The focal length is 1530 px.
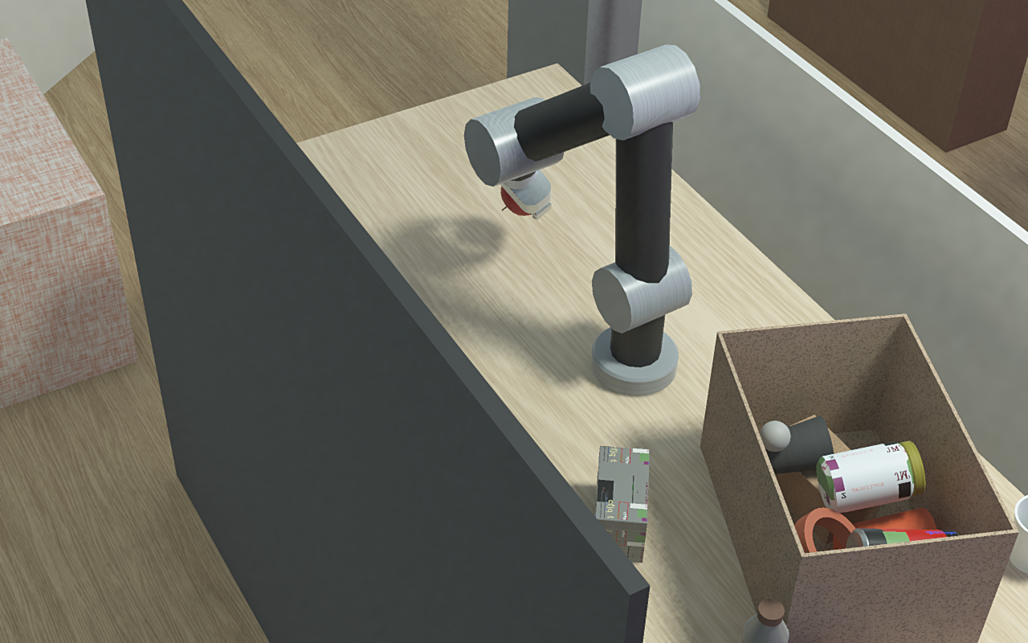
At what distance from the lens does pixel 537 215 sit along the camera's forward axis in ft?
7.566

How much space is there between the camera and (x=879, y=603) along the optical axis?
181.2 cm

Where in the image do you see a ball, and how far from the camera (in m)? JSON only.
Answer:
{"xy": [775, 436], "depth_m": 1.949}

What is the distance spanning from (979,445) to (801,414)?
1.573 feet

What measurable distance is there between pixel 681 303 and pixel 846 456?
1.184ft

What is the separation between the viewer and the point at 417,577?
176.5 cm

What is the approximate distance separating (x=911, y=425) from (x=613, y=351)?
0.439 meters

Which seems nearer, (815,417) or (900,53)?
(815,417)

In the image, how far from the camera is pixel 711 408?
2.067 m

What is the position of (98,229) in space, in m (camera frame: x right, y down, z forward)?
(-0.819, -0.181, 3.008)

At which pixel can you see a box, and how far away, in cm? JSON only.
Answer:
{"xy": [623, 497], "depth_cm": 197.3}

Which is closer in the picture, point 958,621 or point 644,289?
point 958,621

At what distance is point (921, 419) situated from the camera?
6.580 feet

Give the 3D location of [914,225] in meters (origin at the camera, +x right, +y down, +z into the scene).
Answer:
(0.634, -0.152, 2.417)

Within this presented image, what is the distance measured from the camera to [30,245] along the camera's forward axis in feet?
9.677

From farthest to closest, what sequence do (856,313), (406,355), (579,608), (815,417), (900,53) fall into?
1. (900,53)
2. (856,313)
3. (815,417)
4. (406,355)
5. (579,608)

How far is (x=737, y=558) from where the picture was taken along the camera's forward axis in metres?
2.005

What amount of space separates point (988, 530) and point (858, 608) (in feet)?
0.603

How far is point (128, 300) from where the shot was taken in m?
3.417
